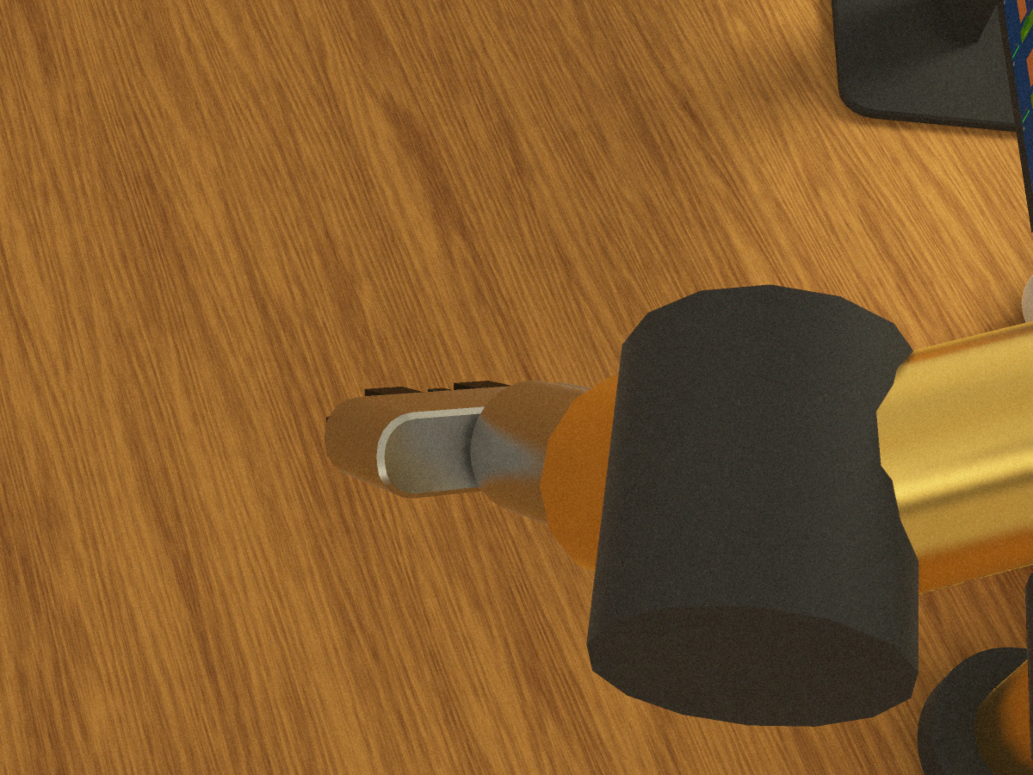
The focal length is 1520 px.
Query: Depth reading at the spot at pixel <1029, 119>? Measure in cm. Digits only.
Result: 101.4
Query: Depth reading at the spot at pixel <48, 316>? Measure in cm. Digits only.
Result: 104.1
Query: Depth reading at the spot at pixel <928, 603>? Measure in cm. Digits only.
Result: 99.4
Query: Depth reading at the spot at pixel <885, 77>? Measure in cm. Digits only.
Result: 120.5
